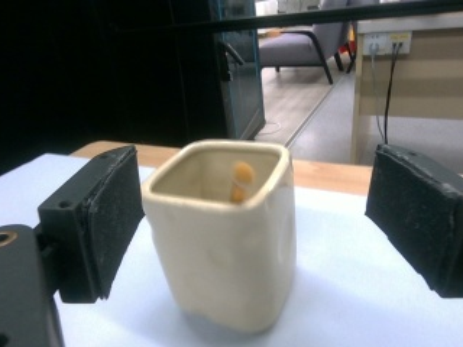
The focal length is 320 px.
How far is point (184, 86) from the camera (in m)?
1.422
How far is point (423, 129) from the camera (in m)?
2.023
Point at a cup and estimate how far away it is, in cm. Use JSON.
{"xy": [224, 242], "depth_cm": 17.0}
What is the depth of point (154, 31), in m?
1.224
